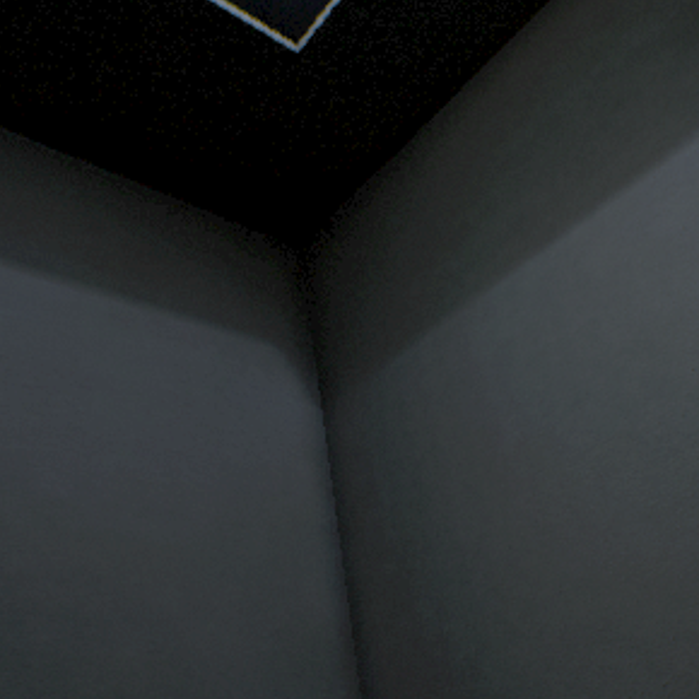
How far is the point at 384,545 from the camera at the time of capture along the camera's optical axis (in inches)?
59.3

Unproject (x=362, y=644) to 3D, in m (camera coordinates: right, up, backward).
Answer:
(0.03, -0.59, -1.48)

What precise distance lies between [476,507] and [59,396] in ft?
2.51

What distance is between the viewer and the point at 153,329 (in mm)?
1596

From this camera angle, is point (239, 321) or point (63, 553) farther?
point (239, 321)

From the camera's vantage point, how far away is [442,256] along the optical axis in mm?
1594

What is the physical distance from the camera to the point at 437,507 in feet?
4.66

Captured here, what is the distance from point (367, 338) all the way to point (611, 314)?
62cm

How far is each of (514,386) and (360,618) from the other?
0.57 metres

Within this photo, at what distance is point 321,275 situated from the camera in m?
1.93

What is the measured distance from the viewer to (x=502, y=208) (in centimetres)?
149

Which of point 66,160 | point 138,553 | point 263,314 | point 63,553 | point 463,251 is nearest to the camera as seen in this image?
point 63,553

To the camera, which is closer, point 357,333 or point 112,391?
point 112,391

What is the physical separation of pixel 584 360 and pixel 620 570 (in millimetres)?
343

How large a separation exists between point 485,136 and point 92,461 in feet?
3.20

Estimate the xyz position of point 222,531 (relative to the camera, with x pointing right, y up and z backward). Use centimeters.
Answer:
(-24, -35, -145)

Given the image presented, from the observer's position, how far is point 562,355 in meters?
1.29

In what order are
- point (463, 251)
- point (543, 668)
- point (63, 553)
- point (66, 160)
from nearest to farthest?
point (543, 668)
point (63, 553)
point (463, 251)
point (66, 160)

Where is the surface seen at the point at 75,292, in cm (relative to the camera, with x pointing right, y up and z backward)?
(-52, 10, -152)

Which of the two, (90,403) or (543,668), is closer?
(543,668)

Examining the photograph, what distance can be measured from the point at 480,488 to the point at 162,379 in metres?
0.66

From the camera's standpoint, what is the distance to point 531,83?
4.99 feet

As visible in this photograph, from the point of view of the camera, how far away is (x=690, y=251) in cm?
116
